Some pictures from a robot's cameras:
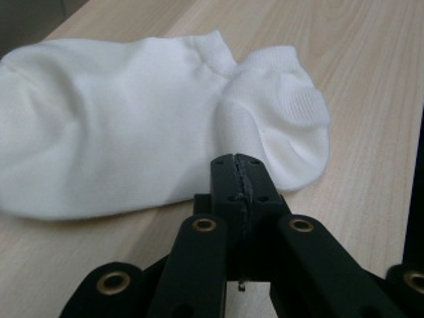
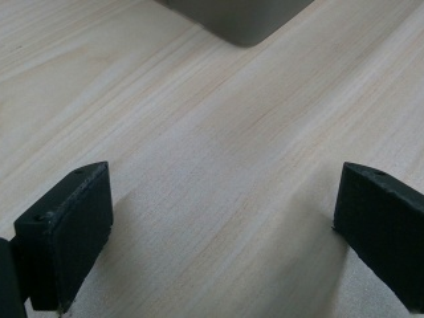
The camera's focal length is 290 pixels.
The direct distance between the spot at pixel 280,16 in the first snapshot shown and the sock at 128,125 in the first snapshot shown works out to 128 millimetres.
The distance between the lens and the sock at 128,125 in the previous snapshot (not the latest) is 102 millimetres.
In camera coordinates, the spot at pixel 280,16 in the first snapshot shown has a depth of 176 millimetres.
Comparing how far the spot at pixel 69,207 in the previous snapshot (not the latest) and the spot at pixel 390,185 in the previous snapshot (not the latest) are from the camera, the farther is the spot at pixel 390,185 in the previous snapshot (not the latest).
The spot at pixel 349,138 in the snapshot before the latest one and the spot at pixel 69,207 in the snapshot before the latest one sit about 131 millimetres from each other.
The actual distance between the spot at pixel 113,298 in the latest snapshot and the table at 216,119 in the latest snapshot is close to 78 millimetres.
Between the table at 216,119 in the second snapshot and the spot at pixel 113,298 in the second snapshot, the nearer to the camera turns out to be the spot at pixel 113,298 in the second snapshot.
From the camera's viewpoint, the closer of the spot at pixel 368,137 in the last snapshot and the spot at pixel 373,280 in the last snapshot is the spot at pixel 373,280 in the last snapshot.
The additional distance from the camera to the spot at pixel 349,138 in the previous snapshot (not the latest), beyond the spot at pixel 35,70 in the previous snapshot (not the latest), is 44 millimetres.
